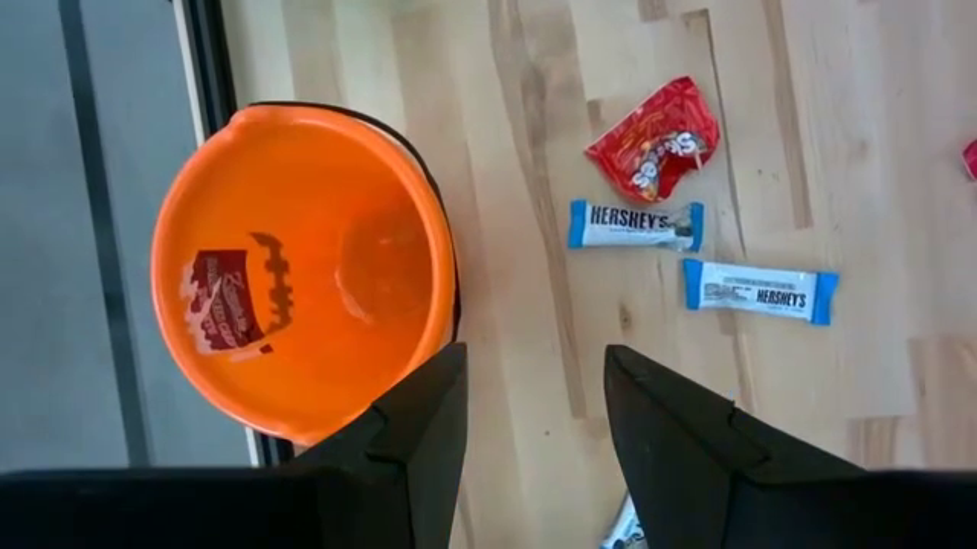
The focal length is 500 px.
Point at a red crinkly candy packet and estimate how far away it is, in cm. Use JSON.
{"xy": [660, 144], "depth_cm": 31.8}
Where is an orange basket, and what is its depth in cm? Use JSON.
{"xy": [307, 275], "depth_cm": 35.7}
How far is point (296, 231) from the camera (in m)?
0.34
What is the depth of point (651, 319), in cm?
34.2
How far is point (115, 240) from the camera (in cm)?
142.4
